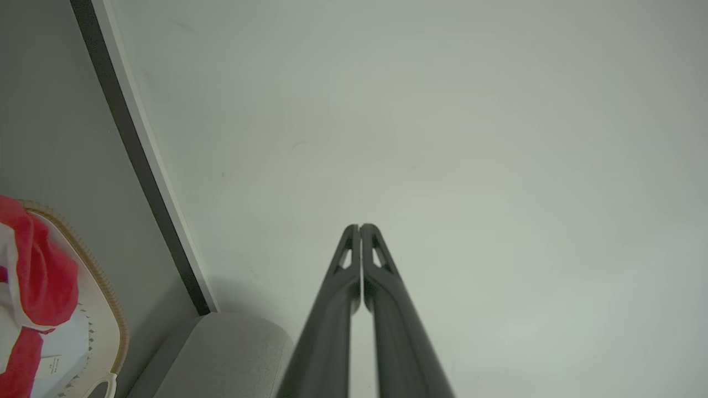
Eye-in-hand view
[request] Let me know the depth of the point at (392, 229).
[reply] I'd estimate 65.8 cm.
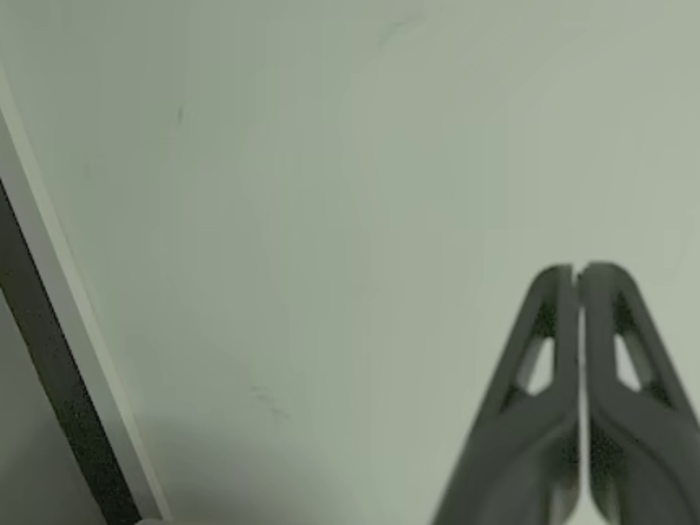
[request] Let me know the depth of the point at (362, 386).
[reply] I'd estimate 76.3 cm.
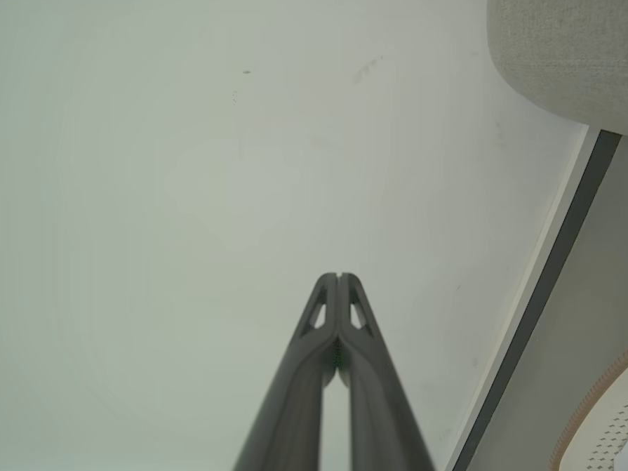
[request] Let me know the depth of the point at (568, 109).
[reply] I'd estimate 28.4 cm.
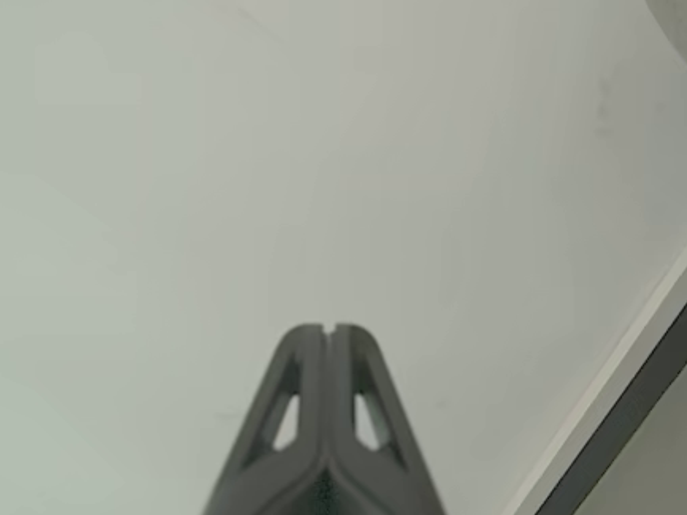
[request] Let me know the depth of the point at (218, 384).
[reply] I'd estimate 65.3 cm.
